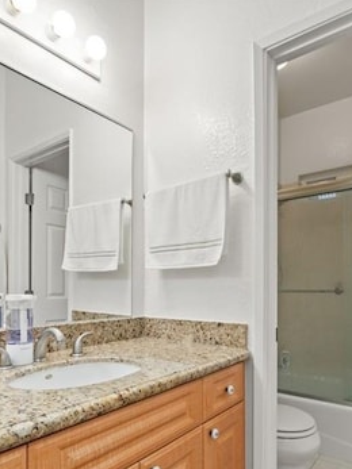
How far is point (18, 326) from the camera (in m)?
1.173
